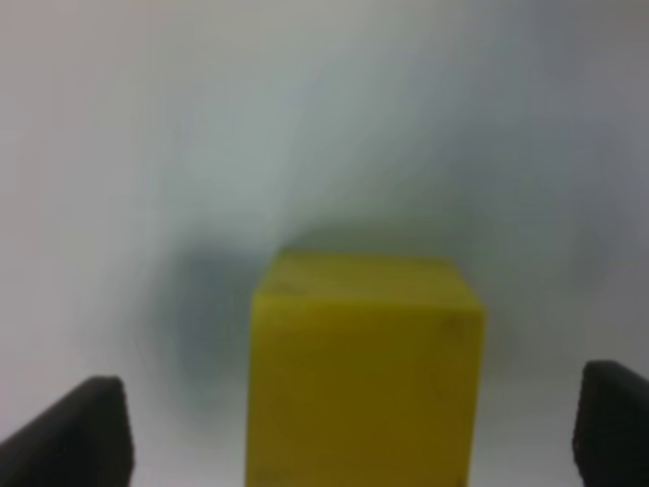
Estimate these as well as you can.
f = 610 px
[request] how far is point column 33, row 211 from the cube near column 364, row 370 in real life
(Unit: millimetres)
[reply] Approx. 86 millimetres.
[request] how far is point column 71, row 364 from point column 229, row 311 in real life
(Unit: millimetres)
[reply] Approx. 40 millimetres.
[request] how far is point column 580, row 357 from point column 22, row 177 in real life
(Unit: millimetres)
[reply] Approx. 135 millimetres.
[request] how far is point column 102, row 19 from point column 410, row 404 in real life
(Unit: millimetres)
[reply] Approx. 103 millimetres.
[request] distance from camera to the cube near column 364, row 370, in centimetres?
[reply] Approx. 11.0 centimetres.
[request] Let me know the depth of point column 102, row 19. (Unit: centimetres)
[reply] Approx. 13.4 centimetres.
